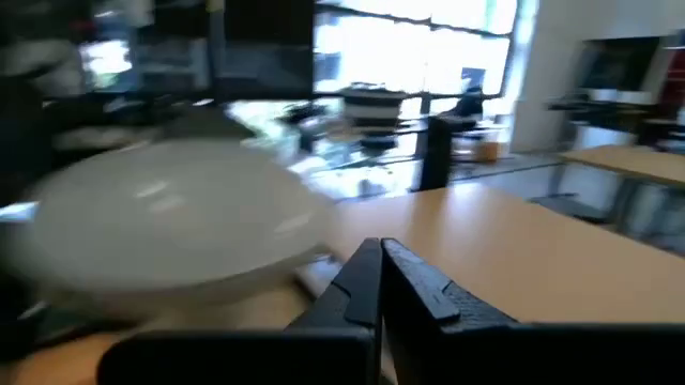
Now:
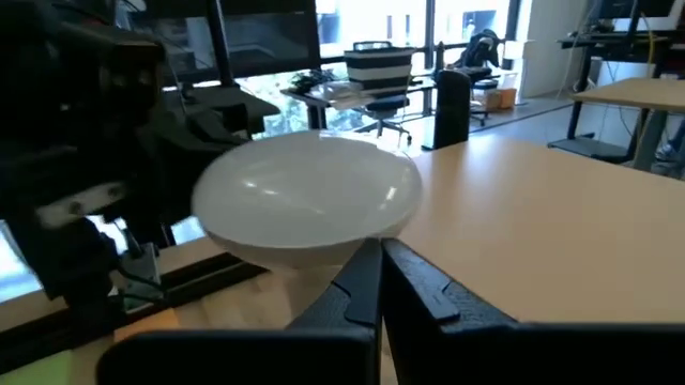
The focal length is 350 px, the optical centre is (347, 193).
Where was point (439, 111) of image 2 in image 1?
[426, 156]
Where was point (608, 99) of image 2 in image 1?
[586, 162]
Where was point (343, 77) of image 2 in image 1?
[337, 112]
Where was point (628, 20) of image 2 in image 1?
[611, 92]
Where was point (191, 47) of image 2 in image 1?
[193, 68]
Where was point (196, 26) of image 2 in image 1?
[201, 49]
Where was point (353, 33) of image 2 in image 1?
[353, 73]
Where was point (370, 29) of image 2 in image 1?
[371, 72]
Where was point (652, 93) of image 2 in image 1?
[630, 161]
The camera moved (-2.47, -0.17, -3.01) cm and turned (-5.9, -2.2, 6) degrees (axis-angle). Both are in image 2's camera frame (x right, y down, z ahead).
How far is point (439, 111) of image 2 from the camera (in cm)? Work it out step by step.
Same point in image 1: (426, 156)
Lens distortion: small
Corrected for the turn = (426, 156) rotated by (5.9, 2.2, -6) degrees = (435, 109)
Parallax in x = 435 - 439 = -4 px, too small to triangulate
Depth by eye: about 123.3 cm
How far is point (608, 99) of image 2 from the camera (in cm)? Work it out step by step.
Same point in image 1: (586, 162)
Lens distortion: small
Corrected for the turn = (586, 162) rotated by (5.9, 2.2, -6) degrees = (604, 97)
Parallax in x = 604 - 608 = -4 px, too small to triangulate
Depth by eye: about 175.2 cm
